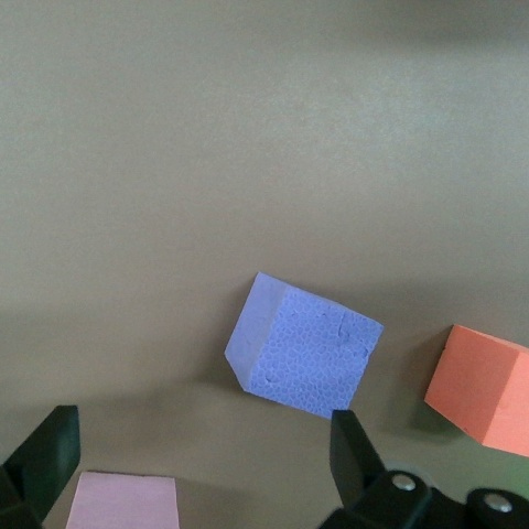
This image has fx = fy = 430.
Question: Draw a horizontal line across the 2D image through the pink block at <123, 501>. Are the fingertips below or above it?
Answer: above

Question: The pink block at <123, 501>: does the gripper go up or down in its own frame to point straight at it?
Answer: down

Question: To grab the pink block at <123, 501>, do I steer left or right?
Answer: left

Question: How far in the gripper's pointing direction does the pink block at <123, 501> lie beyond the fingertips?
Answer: 8.1cm

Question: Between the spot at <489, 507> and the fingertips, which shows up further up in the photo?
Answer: the fingertips

